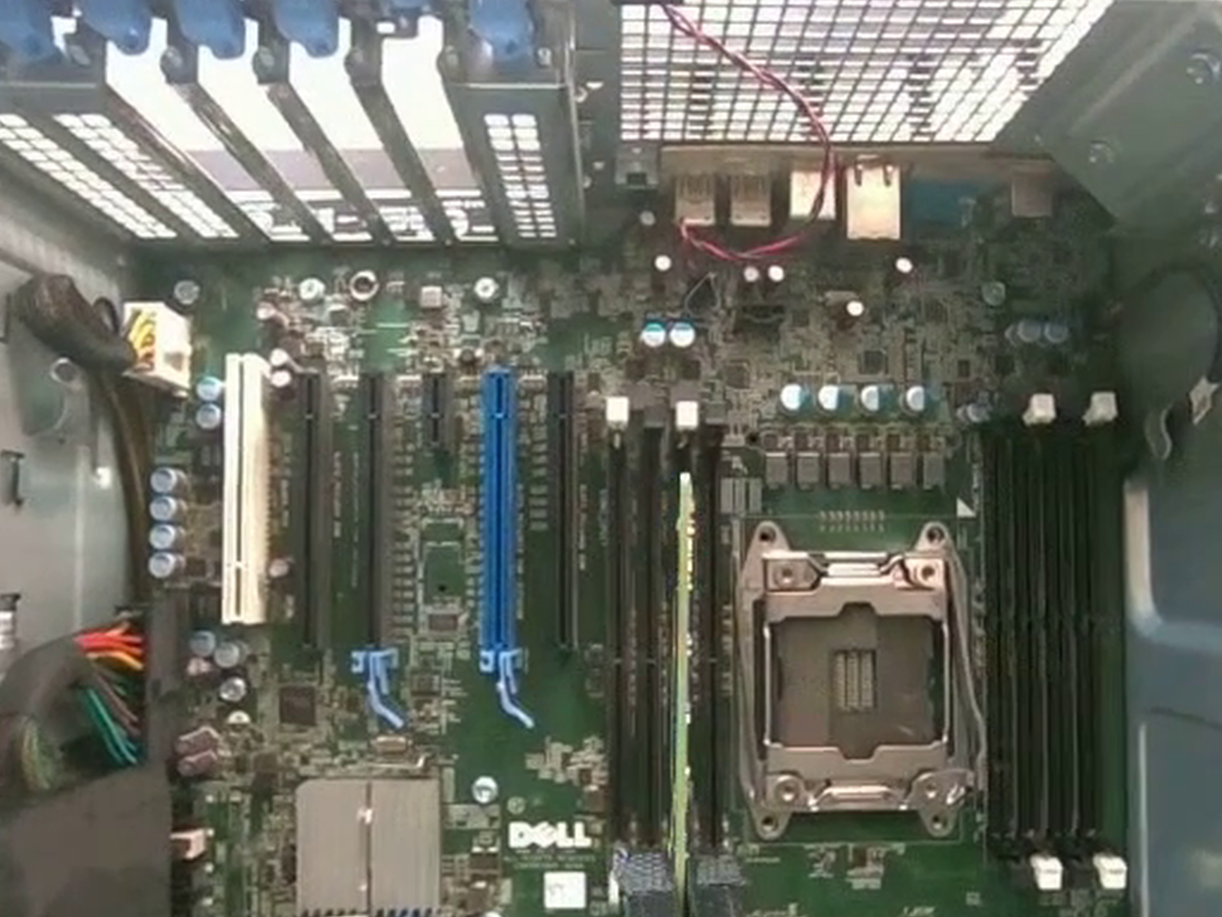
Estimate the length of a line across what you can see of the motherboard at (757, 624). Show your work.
Actual span ≈ 29.6 cm
Edges: (193, 646), (1104, 611)
Apparent span = √((1104 − 193)² + (646 − 611)²) = 912 px
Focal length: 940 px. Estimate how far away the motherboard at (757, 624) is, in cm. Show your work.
Depth = focal length × actual span / apparent span = 940 × 29.6 / 912 = 30.5 cm
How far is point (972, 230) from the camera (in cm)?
31.4
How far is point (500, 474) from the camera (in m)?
0.302
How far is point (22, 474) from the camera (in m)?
0.252
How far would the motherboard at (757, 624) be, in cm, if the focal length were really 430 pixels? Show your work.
Depth = focal length × actual span / apparent span = 430 × 29.6 / 912 = 14.0 cm
